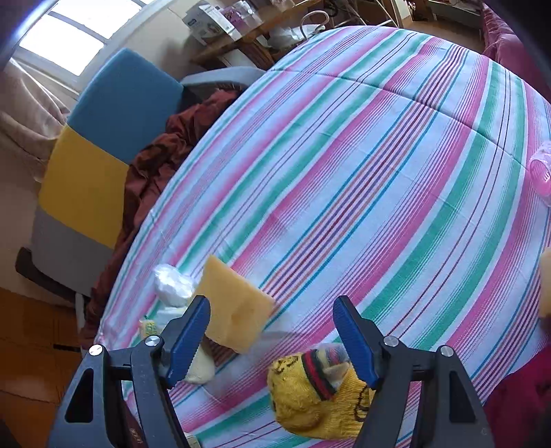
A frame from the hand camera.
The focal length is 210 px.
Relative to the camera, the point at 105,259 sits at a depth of 78.2 cm.
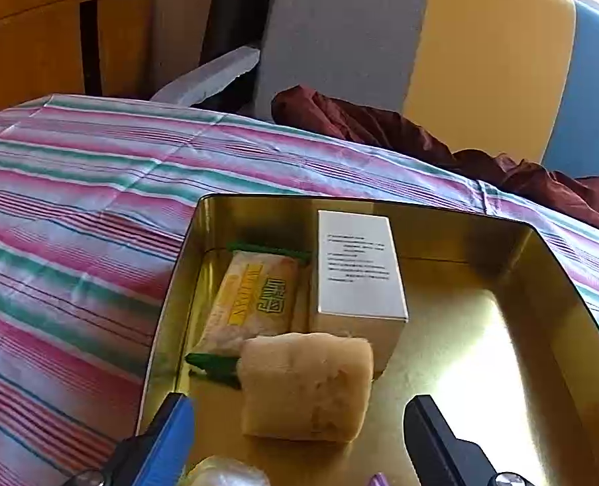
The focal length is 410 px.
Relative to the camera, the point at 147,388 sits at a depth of 16.4 cm.
